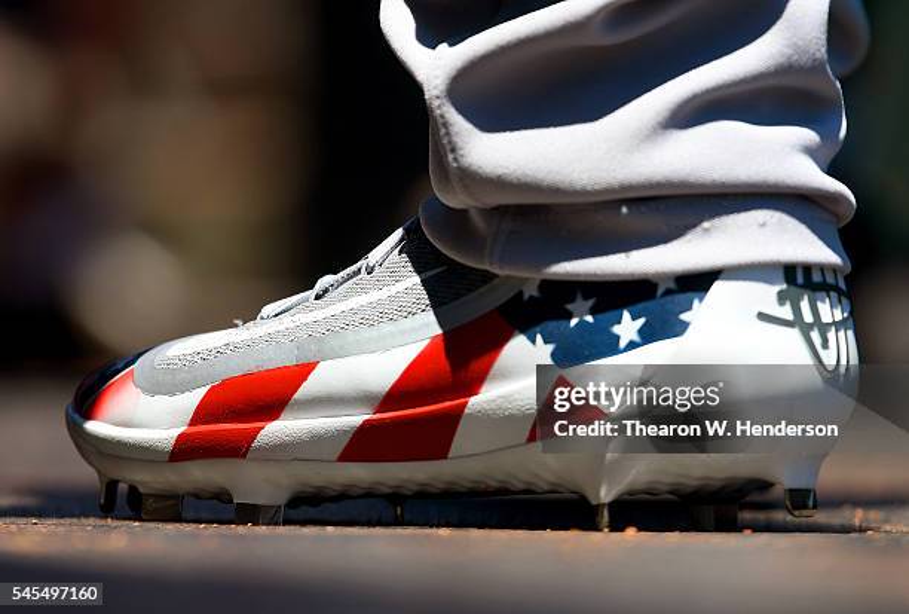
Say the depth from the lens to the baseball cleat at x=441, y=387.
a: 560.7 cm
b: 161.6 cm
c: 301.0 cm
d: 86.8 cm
d
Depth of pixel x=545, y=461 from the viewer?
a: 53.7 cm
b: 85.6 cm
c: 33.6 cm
b
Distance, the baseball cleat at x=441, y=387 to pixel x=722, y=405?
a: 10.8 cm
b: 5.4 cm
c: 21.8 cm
a
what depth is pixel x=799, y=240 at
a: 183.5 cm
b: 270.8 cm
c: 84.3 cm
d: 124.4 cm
c
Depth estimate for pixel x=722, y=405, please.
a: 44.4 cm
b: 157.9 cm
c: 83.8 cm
c
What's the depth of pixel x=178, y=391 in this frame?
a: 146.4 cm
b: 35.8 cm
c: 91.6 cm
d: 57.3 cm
c
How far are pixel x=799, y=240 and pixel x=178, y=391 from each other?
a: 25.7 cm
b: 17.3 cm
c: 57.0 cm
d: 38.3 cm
a
